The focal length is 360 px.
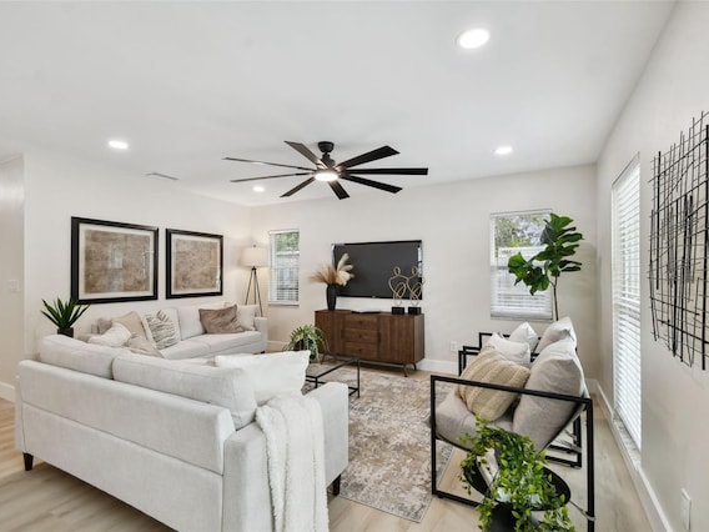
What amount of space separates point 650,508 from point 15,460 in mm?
4138

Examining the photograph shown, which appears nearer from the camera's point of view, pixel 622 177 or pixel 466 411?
pixel 466 411

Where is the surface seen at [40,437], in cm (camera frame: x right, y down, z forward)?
(-202, 110, 231)

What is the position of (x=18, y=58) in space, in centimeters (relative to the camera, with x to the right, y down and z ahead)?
(-195, -121, 209)

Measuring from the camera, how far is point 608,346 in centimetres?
347

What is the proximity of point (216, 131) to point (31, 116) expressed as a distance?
138 centimetres

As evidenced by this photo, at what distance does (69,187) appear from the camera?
3947mm

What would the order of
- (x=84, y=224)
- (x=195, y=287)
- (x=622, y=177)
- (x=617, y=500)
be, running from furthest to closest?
(x=195, y=287), (x=84, y=224), (x=622, y=177), (x=617, y=500)

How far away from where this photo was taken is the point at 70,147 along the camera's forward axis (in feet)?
11.7

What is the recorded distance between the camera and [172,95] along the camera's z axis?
254 centimetres

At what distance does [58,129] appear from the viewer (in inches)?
122

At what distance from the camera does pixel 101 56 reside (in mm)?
2083

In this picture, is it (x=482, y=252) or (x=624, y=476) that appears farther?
(x=482, y=252)

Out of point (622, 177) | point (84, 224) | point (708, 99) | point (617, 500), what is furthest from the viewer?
point (84, 224)

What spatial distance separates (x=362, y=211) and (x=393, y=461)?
372 cm

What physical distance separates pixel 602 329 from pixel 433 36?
3.50m

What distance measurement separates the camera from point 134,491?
185 cm

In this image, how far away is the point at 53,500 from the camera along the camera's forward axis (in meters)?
2.16

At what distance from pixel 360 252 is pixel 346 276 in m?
0.44

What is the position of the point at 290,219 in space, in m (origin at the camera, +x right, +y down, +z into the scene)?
(-1.10, -0.80, 6.22)

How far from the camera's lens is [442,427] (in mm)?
2236

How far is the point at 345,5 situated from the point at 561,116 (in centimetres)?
209

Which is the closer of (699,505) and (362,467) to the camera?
(699,505)
